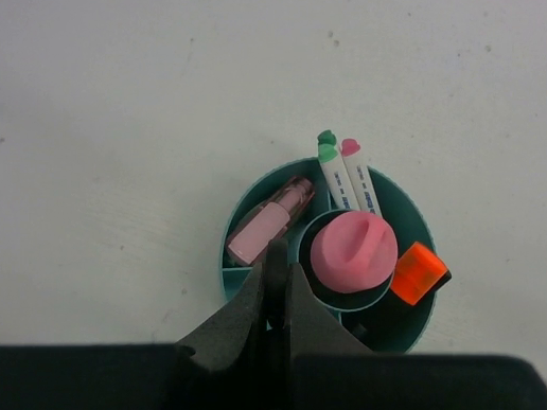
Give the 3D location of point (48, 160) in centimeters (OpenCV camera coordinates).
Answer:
(-18.5, -3.6, 35.1)

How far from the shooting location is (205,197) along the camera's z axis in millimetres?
362

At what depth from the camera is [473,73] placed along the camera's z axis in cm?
44.5

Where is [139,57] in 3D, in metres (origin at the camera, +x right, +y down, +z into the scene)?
(-0.121, -0.133, 0.389)

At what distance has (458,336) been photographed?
36.1cm

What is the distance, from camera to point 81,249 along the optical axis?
33.5cm

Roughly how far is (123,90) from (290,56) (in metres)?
0.16

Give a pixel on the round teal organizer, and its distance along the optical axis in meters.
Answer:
(236, 210), 0.267 meters

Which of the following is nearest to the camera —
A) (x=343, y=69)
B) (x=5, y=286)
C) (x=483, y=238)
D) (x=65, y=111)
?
(x=5, y=286)

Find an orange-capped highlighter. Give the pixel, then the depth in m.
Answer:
(420, 271), 0.249 m

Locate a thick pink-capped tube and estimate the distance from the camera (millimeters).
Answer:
(352, 250), 202 millimeters

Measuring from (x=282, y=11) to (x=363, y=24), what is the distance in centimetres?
8.6

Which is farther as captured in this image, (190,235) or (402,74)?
(402,74)

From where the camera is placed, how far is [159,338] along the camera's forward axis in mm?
326

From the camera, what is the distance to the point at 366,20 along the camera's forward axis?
1.448 ft

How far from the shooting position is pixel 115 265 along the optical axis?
335mm

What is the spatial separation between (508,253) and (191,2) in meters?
0.40

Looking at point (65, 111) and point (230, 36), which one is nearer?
point (65, 111)

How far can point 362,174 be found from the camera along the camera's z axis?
0.28 m

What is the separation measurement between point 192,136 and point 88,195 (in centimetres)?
10.0
